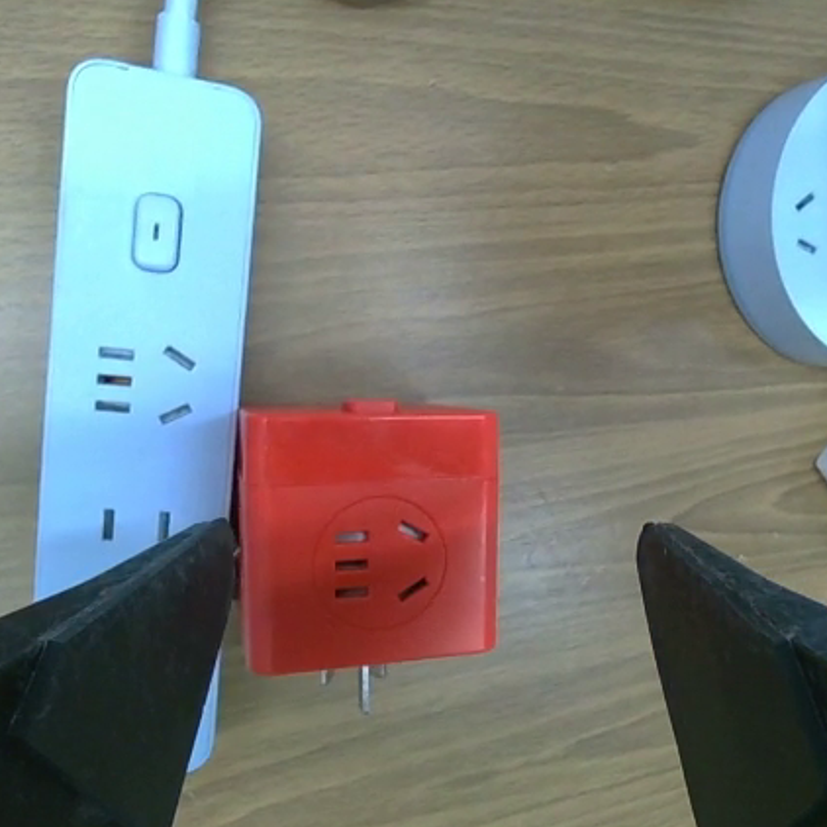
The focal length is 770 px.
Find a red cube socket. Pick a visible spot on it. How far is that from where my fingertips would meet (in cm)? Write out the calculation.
Where the fingertips would meet: at (435, 539), depth ≈ 14.9 cm
Red cube socket: at (367, 498), depth ≈ 17.2 cm
Ahead = object depth − fingertip depth = 17.2 − 14.9 = 2.3 cm
Right of the fingertips ≈ -1.6 cm
Down from the fingertips ≈ -0.7 cm
Distance = √(ahead² + right² + down²) = √(2.3² + (-1.6)² + (-0.7)²) = 2.9 cm
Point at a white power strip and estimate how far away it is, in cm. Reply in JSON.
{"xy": [161, 149], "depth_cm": 18.0}
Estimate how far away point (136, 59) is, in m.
0.202
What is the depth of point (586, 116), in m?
0.244
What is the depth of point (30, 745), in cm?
8.2
